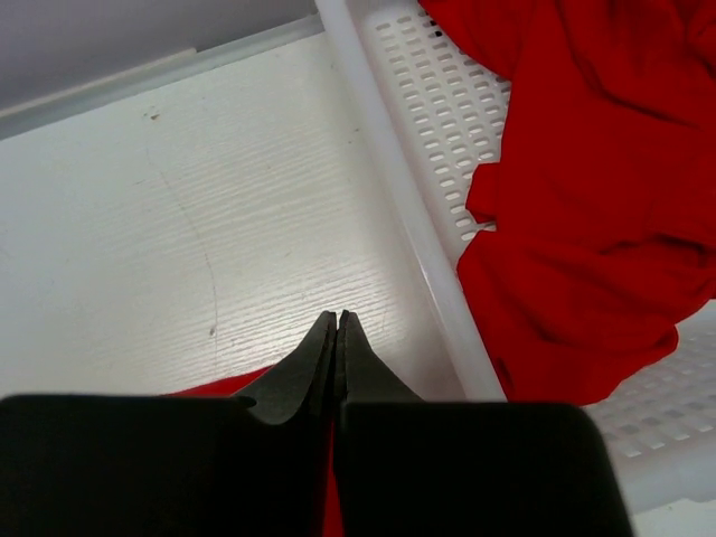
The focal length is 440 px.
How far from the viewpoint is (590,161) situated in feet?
0.816

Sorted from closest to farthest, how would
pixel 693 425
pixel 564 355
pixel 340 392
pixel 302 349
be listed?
pixel 340 392 < pixel 302 349 < pixel 693 425 < pixel 564 355

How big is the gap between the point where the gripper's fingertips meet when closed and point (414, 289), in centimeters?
13.6

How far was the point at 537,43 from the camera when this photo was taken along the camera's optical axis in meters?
0.281

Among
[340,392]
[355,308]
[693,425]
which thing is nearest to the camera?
[340,392]

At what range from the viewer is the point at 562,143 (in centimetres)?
26.1

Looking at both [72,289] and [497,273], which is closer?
[497,273]

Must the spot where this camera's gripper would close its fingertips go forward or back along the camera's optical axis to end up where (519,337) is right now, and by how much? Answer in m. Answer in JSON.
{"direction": "forward", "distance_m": 0.099}

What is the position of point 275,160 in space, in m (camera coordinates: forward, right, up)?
(0.298, -0.056, 0.078)

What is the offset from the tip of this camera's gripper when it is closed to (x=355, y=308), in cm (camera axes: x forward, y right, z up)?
(12.8, 0.4, -0.4)

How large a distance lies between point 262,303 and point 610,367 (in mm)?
201

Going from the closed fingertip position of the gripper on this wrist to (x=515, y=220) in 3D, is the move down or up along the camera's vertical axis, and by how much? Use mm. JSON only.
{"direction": "up", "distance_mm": 48}

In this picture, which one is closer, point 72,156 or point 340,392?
point 340,392

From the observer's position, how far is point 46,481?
30mm

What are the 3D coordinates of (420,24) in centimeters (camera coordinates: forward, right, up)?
(31.1, 4.4, 18.0)

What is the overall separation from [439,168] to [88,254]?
9.45 inches

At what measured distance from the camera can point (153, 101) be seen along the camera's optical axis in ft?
1.013

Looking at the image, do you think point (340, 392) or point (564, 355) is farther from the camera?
point (564, 355)

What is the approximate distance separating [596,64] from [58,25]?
0.341 metres

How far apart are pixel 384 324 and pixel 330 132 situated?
137 mm

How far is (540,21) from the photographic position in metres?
0.280

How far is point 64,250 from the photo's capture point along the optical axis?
290 mm

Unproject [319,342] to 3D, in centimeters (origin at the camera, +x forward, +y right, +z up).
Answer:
(11.2, -1.0, -1.7)

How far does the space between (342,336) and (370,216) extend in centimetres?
17.8

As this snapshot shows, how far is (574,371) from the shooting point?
22.5 cm

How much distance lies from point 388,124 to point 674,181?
15.9 cm

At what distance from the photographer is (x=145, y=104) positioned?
308 millimetres
